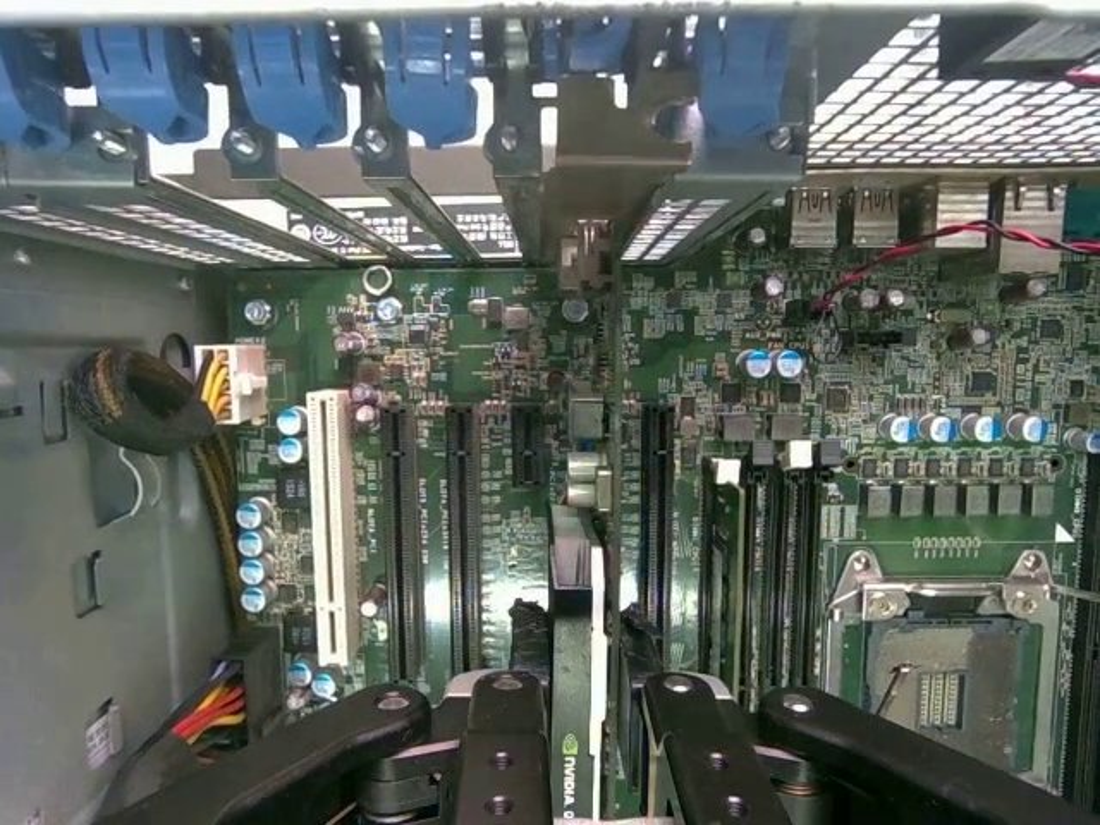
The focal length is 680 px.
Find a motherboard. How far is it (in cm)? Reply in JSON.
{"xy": [834, 499], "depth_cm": 21.7}
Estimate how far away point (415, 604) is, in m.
0.22
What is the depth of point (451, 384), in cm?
21.5
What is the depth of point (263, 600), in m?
0.21
